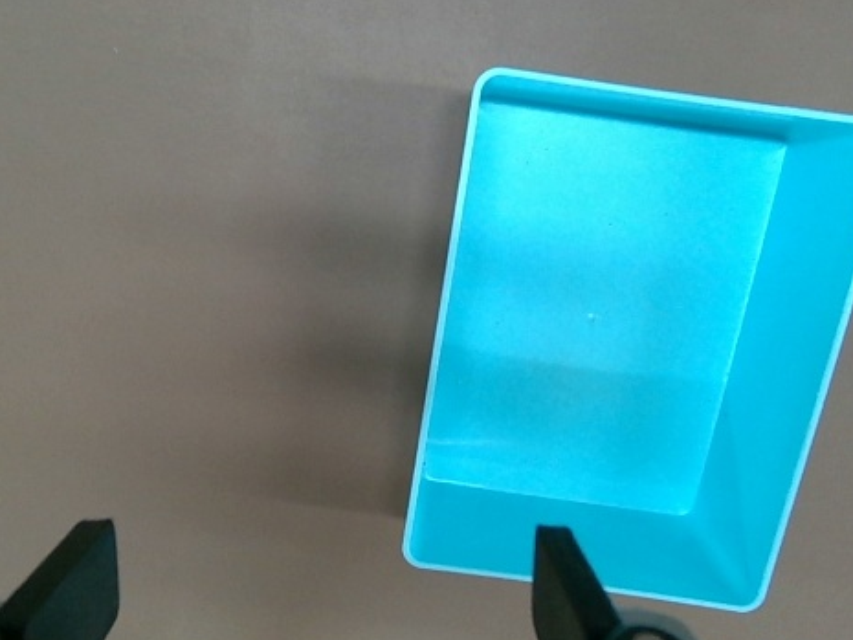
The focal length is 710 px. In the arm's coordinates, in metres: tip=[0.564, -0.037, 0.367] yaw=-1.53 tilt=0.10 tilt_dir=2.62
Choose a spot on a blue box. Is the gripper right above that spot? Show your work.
Blue box: at (657, 253)
Spot straight below the gripper: (385, 266)
Gap right in the picture ≈ 0.199 m
Gap up in the picture ≈ 0.009 m
Picture right, in the arm's axes = (cos(yaw), sin(yaw)) = (cos(-1.53), sin(-1.53)) = (0.041, -0.999)
Picture up, in the arm's axes = (-sin(yaw), cos(yaw)) = (0.999, 0.041)
Move = gap right * picture right + gap up * picture up = 0.199 * (0.041, -0.999) + 0.009 * (0.999, 0.041) = (0.017, -0.198) m
Target = tip + move = (0.564, -0.037) + (0.017, -0.198) = (0.581, -0.235) m
Length of the move = sqrt(0.017^2 + (-0.198)^2) = 0.199 m
Lined up (within 0.02 m)? 0.199 >= 0.02, so no
